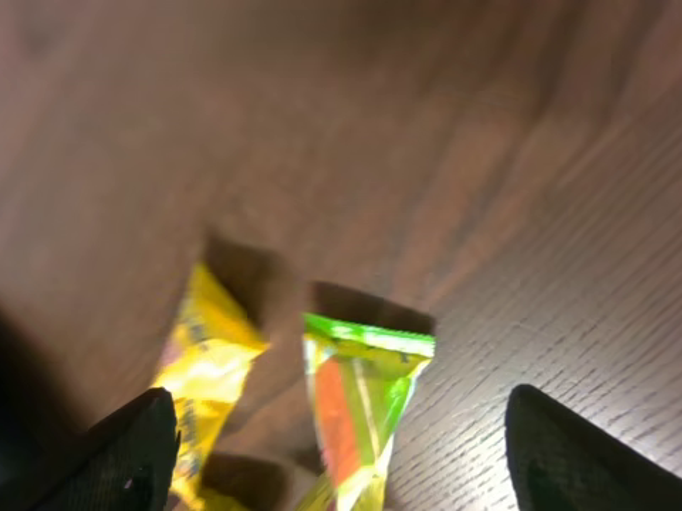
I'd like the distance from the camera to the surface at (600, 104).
16.2cm

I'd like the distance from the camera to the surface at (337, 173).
20.2cm

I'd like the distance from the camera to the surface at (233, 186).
22.3cm

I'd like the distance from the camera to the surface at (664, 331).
16.7cm

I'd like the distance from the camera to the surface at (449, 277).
19.2cm

